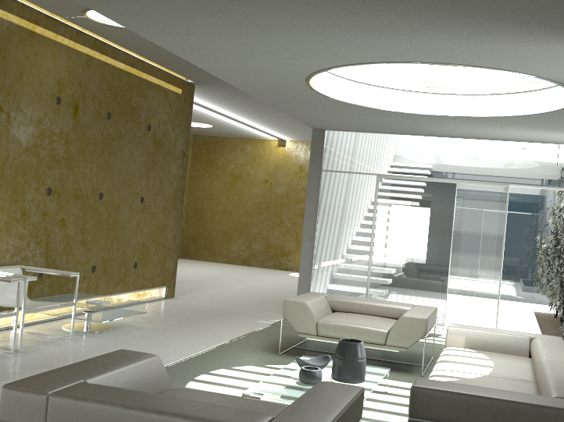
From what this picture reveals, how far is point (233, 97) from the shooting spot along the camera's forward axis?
11.7 m

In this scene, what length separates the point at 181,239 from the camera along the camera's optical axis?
18283 mm

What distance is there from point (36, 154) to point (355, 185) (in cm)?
429

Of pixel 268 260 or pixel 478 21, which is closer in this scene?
pixel 478 21

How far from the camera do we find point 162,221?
33.5 feet

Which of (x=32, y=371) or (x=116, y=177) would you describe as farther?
(x=116, y=177)

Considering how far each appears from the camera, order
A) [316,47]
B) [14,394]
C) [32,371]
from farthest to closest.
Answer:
[32,371] > [316,47] > [14,394]

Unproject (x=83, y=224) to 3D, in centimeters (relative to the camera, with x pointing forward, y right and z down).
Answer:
(837, -234, 16)

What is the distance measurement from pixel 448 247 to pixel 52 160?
201 inches

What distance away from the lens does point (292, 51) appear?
532cm

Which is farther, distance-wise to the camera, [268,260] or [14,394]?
[268,260]

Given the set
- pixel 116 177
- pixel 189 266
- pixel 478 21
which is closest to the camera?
pixel 478 21

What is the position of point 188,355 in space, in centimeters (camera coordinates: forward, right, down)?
(678, -90, 140)

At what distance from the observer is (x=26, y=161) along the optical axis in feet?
24.0

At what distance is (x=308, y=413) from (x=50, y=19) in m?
5.84

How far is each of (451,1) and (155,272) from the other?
7281 mm

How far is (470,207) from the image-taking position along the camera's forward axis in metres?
9.18

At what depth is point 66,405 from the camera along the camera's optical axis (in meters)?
3.09

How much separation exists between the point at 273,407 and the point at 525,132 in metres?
5.76

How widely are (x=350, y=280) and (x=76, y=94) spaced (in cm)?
436

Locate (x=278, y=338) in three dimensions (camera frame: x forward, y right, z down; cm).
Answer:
(804, -4, 148)

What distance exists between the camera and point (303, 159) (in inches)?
686

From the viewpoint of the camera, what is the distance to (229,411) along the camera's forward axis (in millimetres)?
3026
